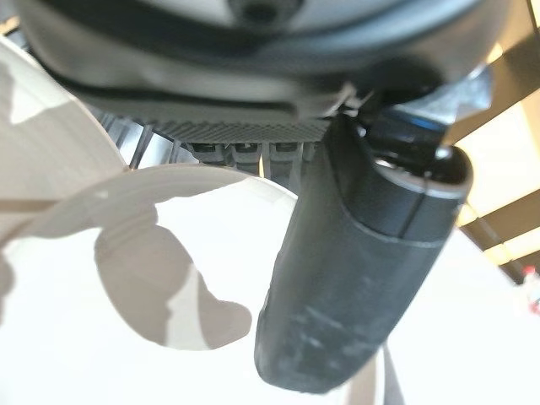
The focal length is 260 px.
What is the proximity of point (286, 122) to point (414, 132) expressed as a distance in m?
0.03

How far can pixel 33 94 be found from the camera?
0.615 feet

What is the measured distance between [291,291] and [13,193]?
0.20 m

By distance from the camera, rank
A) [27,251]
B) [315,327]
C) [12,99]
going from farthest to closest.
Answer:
[12,99] → [27,251] → [315,327]

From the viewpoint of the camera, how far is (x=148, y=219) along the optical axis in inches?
6.09

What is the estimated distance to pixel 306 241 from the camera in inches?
2.33

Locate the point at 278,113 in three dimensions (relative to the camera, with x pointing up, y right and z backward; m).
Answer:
(0.024, -0.001, -0.060)

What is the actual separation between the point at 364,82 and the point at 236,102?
0.03m

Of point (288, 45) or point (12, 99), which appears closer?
point (288, 45)

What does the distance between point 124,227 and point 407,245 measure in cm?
15.5

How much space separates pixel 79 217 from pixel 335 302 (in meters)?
0.15

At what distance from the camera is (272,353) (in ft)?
0.25

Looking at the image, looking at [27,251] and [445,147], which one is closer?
[445,147]

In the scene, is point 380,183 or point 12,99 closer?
point 380,183

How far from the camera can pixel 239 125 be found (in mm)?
73

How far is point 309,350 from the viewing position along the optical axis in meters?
0.07

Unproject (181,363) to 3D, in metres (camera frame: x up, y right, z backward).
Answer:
(-0.089, -0.059, -0.154)

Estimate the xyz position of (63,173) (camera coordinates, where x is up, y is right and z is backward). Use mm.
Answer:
(31, -165, -195)

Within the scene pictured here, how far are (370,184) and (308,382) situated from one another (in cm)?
6.4

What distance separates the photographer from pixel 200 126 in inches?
3.05

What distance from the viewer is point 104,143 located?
8.55 inches

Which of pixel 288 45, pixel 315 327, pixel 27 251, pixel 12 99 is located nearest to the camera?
pixel 288 45

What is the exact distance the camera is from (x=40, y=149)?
0.622ft
